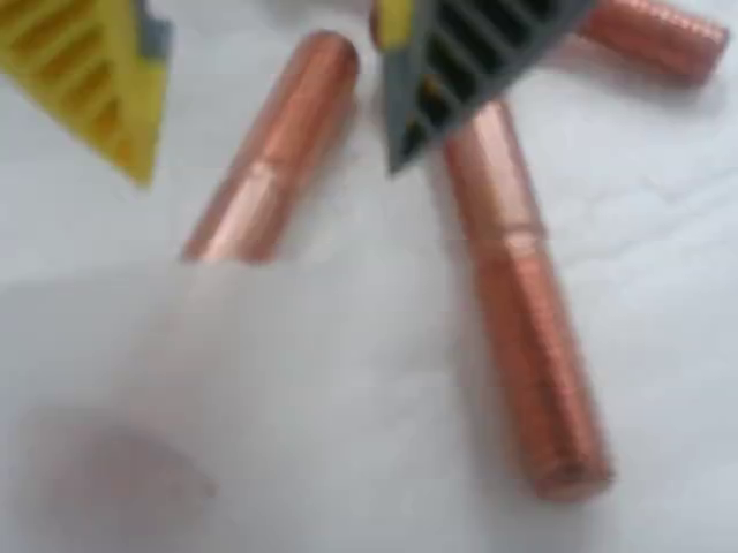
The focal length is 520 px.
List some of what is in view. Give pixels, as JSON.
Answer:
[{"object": "short copper sleeve", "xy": [271, 151]}, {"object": "white sheet", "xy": [347, 403]}]

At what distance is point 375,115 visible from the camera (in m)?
0.129
